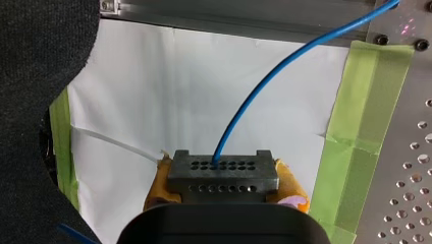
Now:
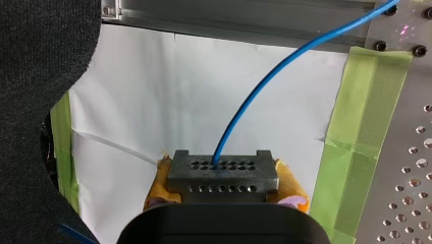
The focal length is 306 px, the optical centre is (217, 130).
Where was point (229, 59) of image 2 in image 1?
[229, 54]
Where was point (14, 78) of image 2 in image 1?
[12, 73]
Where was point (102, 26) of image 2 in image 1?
[101, 22]
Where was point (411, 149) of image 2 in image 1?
[412, 145]
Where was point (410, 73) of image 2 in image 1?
[411, 68]
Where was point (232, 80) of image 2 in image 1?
[232, 76]
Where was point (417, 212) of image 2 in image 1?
[418, 208]
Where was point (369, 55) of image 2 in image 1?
[370, 49]
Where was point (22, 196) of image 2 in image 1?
[22, 193]
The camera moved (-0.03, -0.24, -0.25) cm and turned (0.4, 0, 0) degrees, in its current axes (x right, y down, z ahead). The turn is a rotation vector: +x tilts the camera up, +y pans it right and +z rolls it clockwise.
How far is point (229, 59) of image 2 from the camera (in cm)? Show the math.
In image 1: (229, 54)
Lens distortion: small
Corrected for the turn = (229, 54) rotated by (-0.4, 0, 0) degrees = (229, 56)
Parallax in y = 56 − 59 = -3 px, too small to triangulate
Depth by eye ≈ 33.3 cm
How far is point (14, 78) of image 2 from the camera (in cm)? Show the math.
In image 1: (12, 73)
Lens distortion: small
Corrected for the turn = (12, 73) rotated by (-0.4, 0, 0) degrees = (12, 75)
Parallax in y = 75 − 78 = -3 px, too small to triangulate
Depth by eye ≈ 31.6 cm
